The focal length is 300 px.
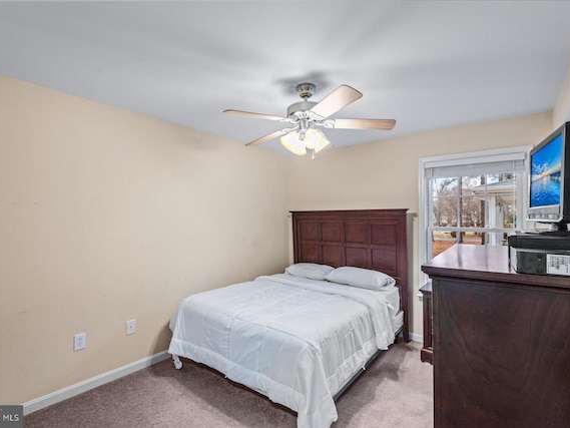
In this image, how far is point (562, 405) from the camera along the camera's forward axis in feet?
2.56

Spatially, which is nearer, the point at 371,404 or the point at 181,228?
the point at 371,404

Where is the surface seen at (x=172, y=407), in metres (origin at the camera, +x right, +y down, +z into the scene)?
(-0.83, 1.43, 2.20)

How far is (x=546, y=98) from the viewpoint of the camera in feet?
8.37

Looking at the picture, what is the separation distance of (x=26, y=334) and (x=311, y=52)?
8.86ft

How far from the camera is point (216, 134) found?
3450 millimetres

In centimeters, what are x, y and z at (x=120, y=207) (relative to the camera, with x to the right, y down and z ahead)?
(-146, -5, 263)

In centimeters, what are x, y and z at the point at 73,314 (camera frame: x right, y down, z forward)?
(-167, 79, 232)

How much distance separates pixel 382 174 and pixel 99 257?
315 centimetres

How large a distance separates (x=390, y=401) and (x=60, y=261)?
2731 millimetres

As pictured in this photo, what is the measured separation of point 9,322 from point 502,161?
4389mm

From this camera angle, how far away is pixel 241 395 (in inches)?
93.2

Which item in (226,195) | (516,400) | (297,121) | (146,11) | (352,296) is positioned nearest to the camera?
(516,400)

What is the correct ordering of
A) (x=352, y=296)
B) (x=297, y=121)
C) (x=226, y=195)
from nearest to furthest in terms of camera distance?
(x=297, y=121)
(x=352, y=296)
(x=226, y=195)

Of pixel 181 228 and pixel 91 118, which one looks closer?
pixel 91 118

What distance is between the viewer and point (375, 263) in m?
3.71

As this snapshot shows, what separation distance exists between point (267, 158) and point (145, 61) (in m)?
2.48

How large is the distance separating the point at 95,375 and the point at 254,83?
2.65 meters

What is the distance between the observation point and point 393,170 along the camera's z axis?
369cm

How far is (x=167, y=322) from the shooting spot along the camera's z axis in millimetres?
2969

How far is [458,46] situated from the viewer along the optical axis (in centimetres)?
176

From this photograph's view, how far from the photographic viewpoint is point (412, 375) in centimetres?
269

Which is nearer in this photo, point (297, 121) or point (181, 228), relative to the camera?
point (297, 121)
